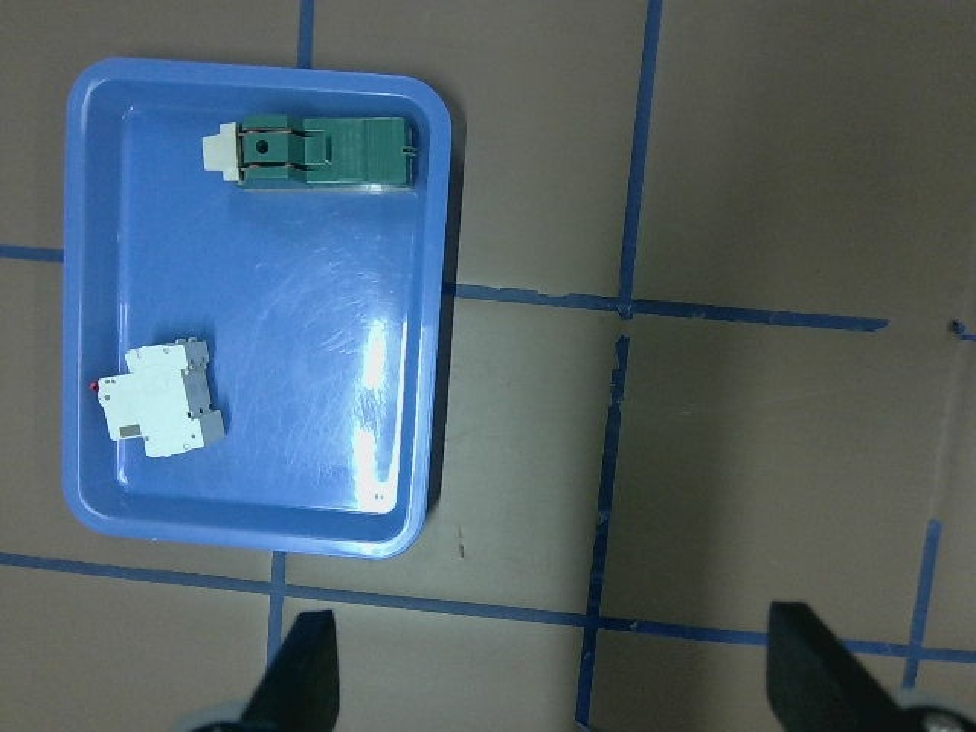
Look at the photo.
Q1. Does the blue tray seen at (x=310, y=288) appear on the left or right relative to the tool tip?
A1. I'm going with left.

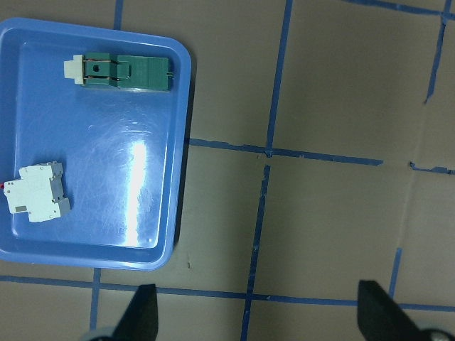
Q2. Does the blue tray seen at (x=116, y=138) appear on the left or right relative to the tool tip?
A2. I'm going with left.

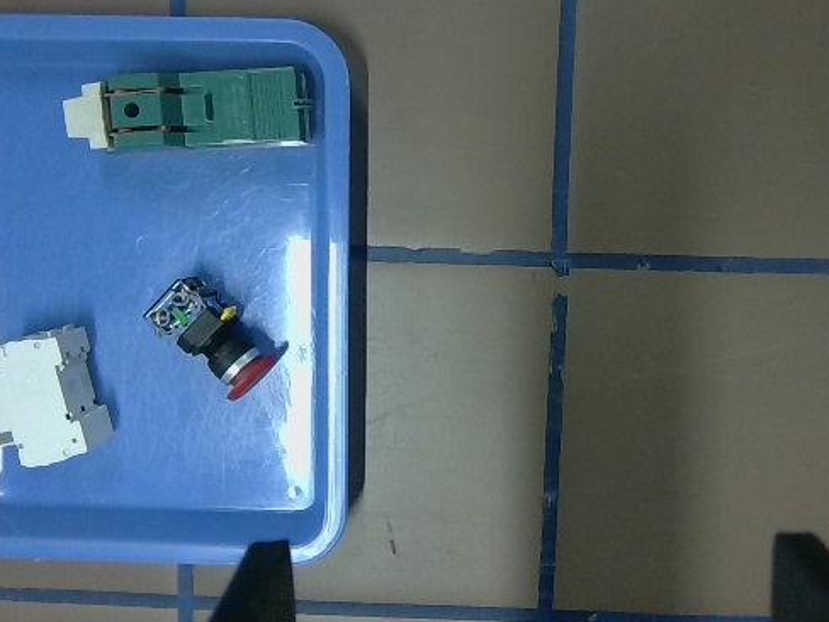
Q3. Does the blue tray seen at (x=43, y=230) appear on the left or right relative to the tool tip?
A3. I'm going with left.

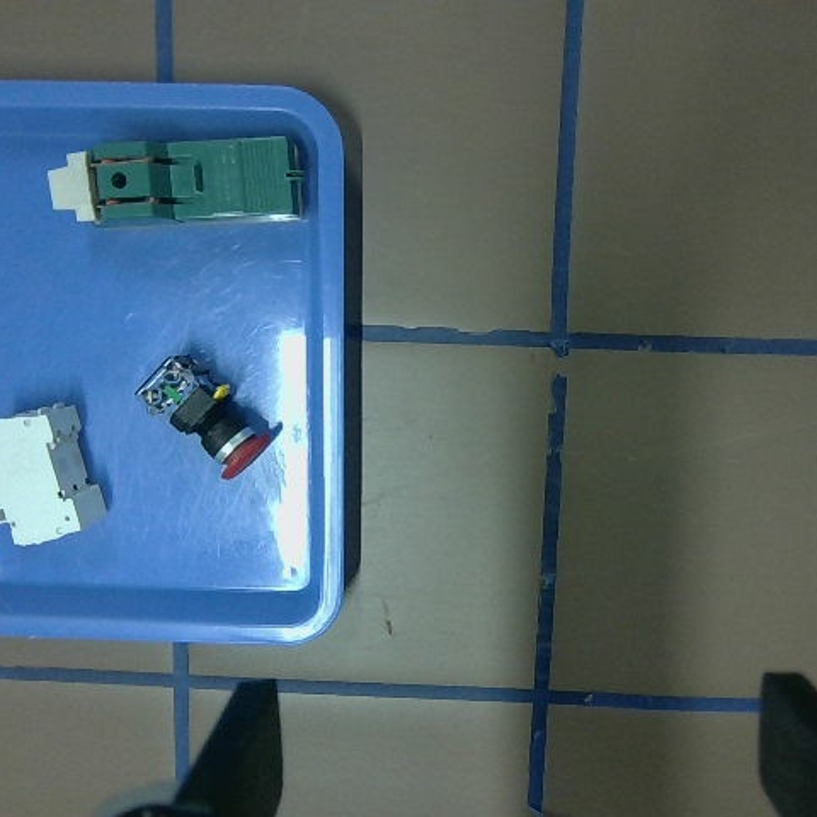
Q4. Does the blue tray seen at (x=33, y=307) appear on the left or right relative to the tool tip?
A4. I'm going with left.

